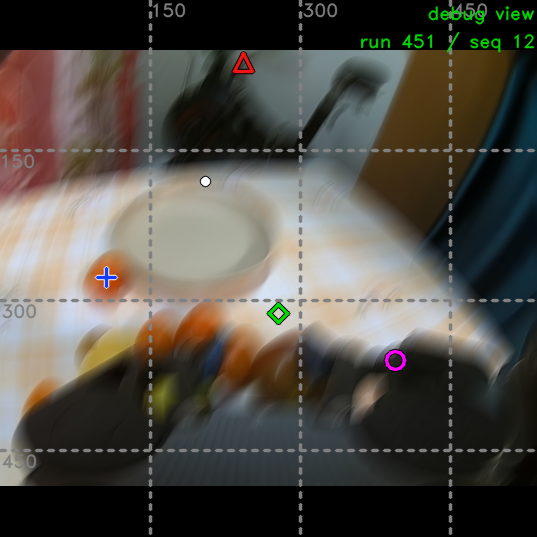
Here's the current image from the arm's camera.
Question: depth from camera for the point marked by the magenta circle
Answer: 8.6 cm.

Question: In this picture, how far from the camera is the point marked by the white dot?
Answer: 41.6 cm.

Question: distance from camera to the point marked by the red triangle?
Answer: 85.4 cm.

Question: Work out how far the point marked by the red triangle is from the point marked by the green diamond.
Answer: 121.1 cm.

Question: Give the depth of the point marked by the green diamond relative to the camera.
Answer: 26.1 cm.

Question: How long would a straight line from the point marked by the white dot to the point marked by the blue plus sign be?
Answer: 27.4 cm.

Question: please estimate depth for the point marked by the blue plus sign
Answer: 20.8 cm.

